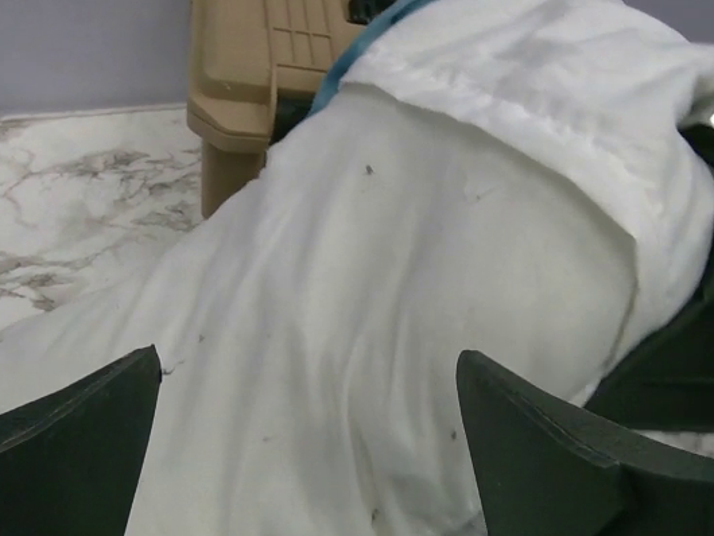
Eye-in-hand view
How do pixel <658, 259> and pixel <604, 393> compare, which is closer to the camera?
pixel <658, 259>
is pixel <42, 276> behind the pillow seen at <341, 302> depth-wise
yes
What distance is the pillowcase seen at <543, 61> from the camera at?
262 millimetres
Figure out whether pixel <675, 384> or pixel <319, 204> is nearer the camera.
pixel <675, 384>
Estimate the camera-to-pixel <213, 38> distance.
440 millimetres
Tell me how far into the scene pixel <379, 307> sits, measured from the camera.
260 millimetres
